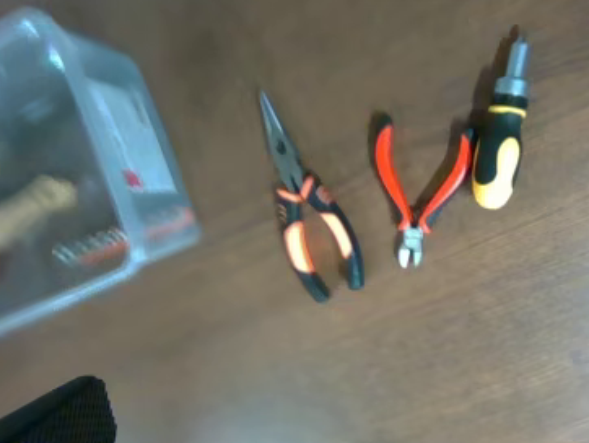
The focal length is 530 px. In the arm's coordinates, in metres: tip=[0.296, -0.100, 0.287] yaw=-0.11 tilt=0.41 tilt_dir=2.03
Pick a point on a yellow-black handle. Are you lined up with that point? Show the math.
Yellow-black handle: pixel (500, 149)
Spot straight below the gripper: (457, 225)
Error right in the image: about 0.028 m
Error up in the image: about 0.053 m
Image right, in the arm's axes = (cos(yaw), sin(yaw)) = (cos(-0.11), sin(-0.11)) = (0.994, -0.110)
Image up, in the arm's axes = (-sin(yaw), cos(yaw)) = (0.110, 0.994)
Move = error right * image right + error up * image up = 0.028 * (0.994, -0.110) + 0.053 * (0.110, 0.994) = (0.034, 0.050) m
New position = tip + move = (0.296, -0.100) + (0.034, 0.050) = (0.330, -0.050) m
Length of the move = sqrt(0.034^2 + 0.050^2) = 0.060 m
Lined up (within 0.02 m)? 0.060 >= 0.02, so no
